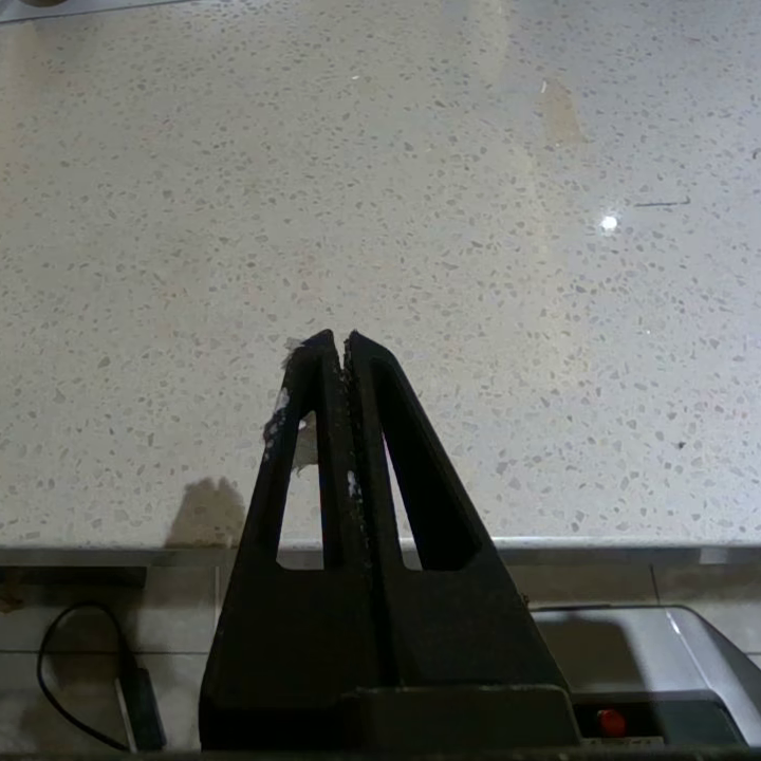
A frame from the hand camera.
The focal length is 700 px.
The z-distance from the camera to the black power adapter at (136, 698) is 1057 mm.
